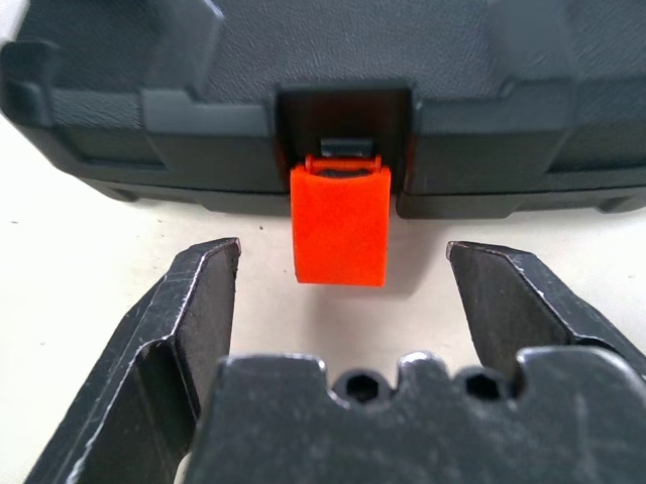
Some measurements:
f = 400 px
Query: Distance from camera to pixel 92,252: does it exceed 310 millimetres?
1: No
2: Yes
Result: 1
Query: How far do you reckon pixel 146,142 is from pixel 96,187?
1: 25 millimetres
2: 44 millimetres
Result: 2
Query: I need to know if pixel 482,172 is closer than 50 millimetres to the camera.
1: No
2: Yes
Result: 1
